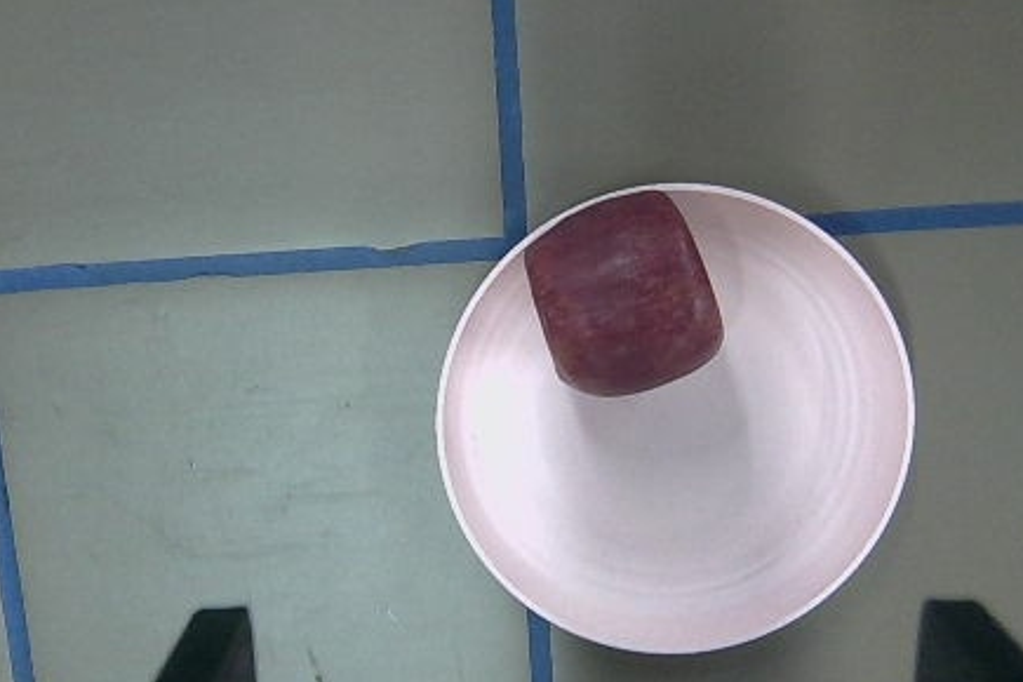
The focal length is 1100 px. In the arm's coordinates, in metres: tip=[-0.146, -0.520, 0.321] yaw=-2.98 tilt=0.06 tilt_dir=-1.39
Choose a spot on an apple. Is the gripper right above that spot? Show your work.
Apple: pixel (629, 309)
Where the gripper would land: (551, 368)
Offset right in the image ≈ 0.027 m
Offset up in the image ≈ 0.025 m
Image right, in the arm's axes = (cos(yaw), sin(yaw)) = (cos(-2.98), sin(-2.98)) = (-0.987, -0.161)
Image up, in the arm's axes = (-sin(yaw), cos(yaw)) = (0.161, -0.987)
Move = offset right · image right + offset up · image up = 0.027 · (-0.987, -0.161) + 0.025 · (0.161, -0.987) = (-0.023, -0.029) m
New position = tip + move = (-0.146, -0.520) + (-0.023, -0.029) = (-0.169, -0.549) m
Distance to move = √((-0.023)² + (-0.029)²) = 0.037 m
Lined up (within 0.02 m)? 0.037 ≥ 0.02, so no
